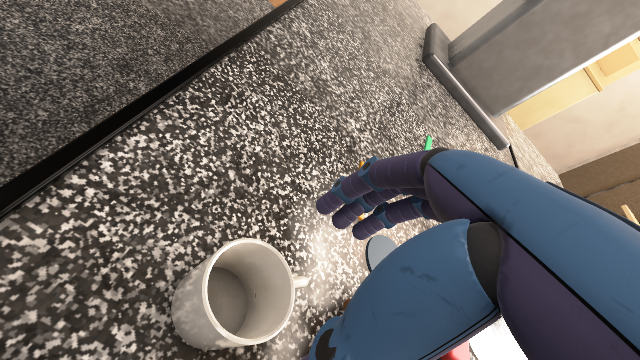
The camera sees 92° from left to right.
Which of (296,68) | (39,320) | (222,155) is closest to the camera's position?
(39,320)

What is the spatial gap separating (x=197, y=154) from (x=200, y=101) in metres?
0.086

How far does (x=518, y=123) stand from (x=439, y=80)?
8.362 feet

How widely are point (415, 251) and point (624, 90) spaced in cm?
541.3

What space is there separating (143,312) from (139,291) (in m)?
0.019

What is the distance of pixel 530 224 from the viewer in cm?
7.2

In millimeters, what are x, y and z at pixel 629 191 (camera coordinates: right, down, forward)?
(3638, 135, 3646)

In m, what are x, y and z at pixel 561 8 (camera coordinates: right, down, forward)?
(0.798, -0.567, 1.025)

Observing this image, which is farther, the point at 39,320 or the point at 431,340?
the point at 39,320

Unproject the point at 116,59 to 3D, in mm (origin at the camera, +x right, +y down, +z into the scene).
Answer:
(-859, -509, 1309)

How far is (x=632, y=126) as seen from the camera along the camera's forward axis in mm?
4068

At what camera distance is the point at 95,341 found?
0.815ft

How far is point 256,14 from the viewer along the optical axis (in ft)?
7.014

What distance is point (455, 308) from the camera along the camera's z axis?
0.077m

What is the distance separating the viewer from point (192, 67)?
1.402 ft

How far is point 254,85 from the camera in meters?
0.509

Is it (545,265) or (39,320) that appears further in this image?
(39,320)

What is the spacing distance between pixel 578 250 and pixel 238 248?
264 mm

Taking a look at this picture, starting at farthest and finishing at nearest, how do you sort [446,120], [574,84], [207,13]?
[574,84] → [207,13] → [446,120]

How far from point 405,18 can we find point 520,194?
1.448m

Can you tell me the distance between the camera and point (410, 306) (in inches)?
3.19

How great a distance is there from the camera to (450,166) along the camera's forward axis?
0.109 metres
